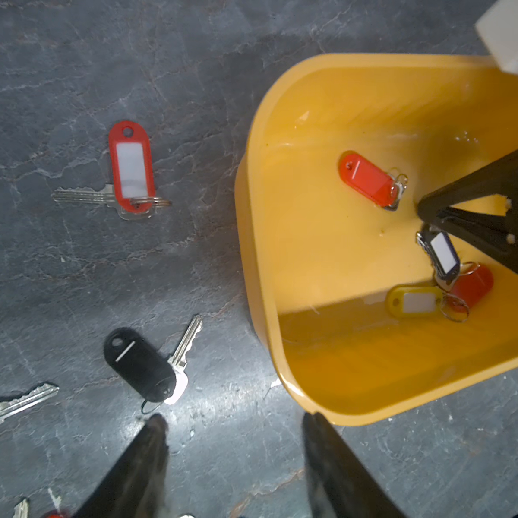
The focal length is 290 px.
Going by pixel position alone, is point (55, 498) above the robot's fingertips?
Nope.
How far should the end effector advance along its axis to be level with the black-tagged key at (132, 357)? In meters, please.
0.07 m.
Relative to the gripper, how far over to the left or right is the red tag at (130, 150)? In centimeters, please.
Should be 6 cm to the left.
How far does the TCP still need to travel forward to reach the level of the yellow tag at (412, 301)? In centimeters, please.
12 cm or so.
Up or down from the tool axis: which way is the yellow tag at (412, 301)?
For pointing at the yellow tag at (412, 301), the required vertical shift in gripper coordinates is down.
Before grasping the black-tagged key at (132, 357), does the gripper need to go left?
yep
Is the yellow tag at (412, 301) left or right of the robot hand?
The yellow tag at (412, 301)? right.
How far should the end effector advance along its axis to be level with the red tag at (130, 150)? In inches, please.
That'd be 4 in.
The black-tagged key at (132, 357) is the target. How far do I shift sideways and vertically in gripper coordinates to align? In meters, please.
It's 0.06 m to the left and 0.04 m down in the gripper's frame.
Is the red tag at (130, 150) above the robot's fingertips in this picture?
Yep.
